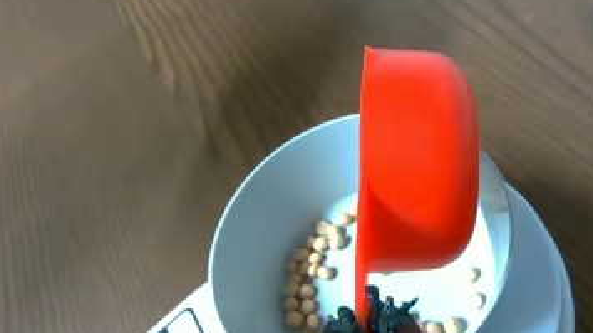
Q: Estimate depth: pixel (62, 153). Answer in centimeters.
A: The depth is 46.5 centimeters.
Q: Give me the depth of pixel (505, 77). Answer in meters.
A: It's roughly 0.331 meters from the lens.
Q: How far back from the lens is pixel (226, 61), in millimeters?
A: It's roughly 456 millimeters from the lens.
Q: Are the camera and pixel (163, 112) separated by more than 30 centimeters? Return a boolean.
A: true
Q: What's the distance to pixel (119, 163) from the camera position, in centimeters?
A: Estimated at 42.8 centimeters.
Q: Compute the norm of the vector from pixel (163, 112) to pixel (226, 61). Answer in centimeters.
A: Around 6.6 centimeters.
